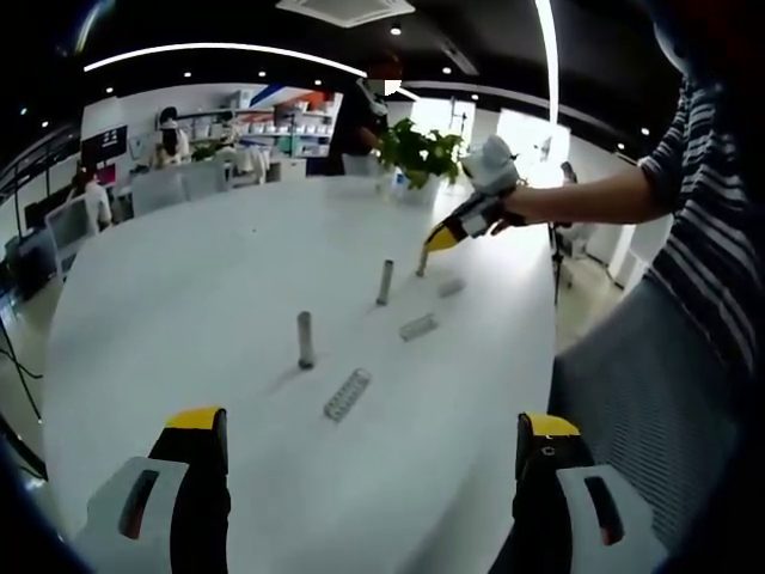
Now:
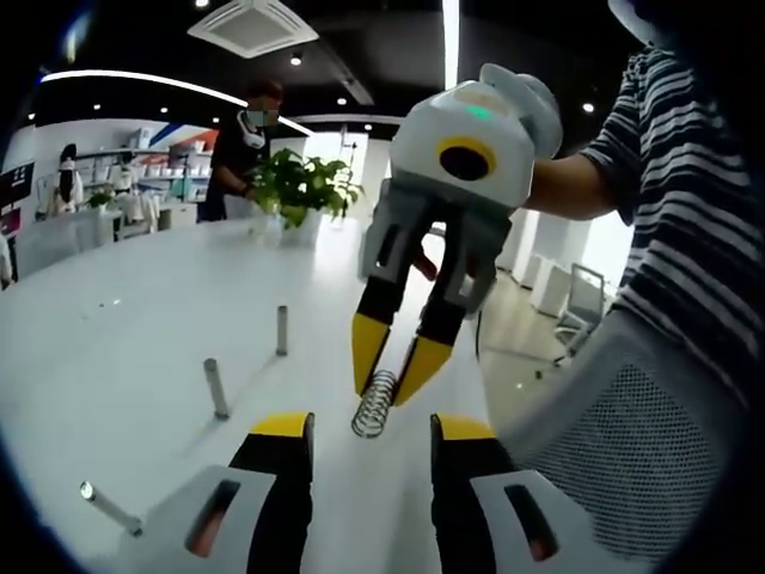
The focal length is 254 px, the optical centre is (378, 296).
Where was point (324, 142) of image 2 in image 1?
[433, 109]
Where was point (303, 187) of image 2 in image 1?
[423, 154]
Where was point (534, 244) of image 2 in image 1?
[632, 240]
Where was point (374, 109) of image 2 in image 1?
[480, 79]
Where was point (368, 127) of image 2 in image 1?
[475, 97]
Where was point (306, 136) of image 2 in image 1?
[413, 101]
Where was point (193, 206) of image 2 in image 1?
[302, 161]
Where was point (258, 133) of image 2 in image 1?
[379, 101]
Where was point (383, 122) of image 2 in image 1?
[488, 93]
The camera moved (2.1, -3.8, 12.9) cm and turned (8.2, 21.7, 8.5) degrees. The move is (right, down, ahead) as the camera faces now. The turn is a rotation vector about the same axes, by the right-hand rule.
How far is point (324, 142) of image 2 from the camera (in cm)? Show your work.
Same point in image 1: (433, 109)
Lens distortion: too large to triangulate
Depth by eye ≈ 472.5 cm
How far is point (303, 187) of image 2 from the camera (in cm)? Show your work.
Same point in image 1: (423, 154)
Lens distortion: too large to triangulate
Depth by eye ≈ 72.5 cm
